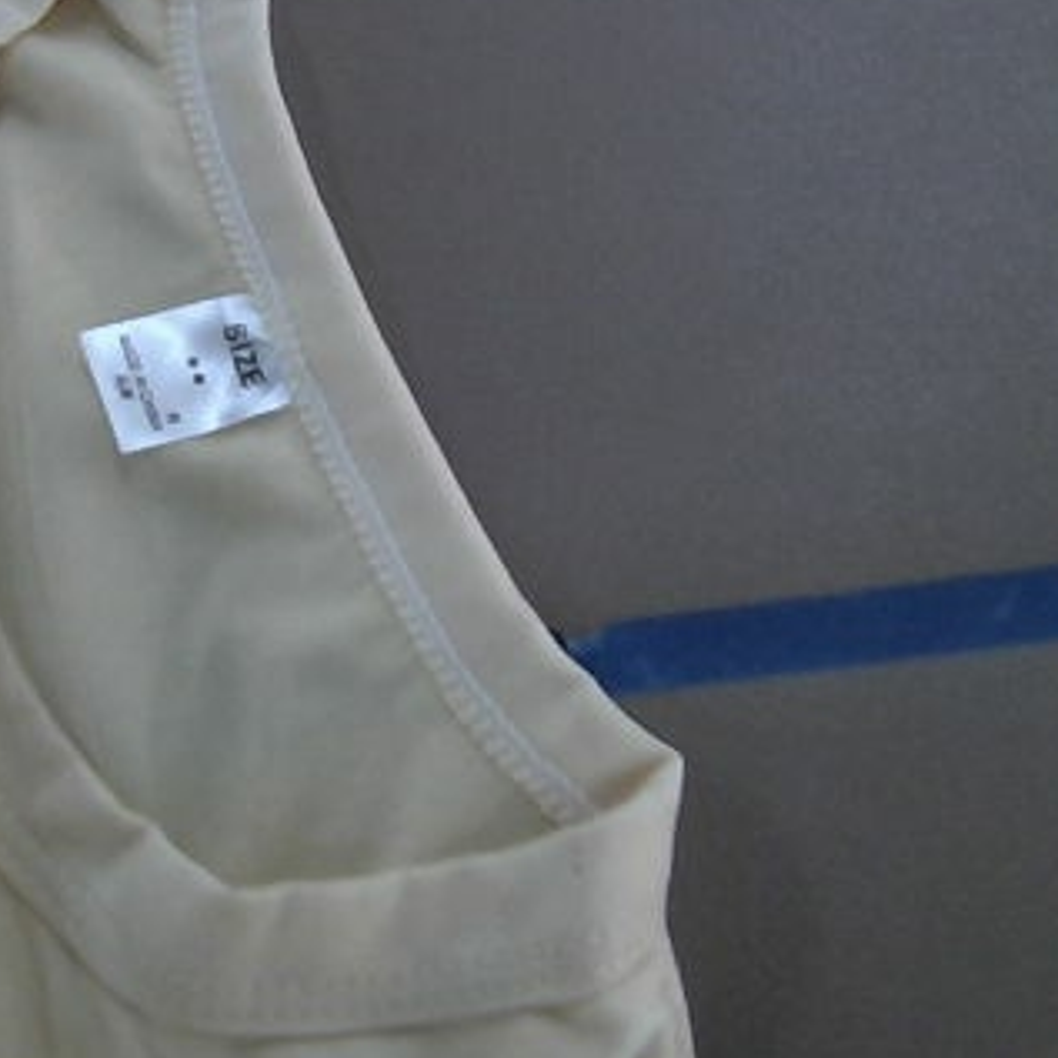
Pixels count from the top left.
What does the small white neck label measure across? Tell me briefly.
I'd estimate 25 mm.
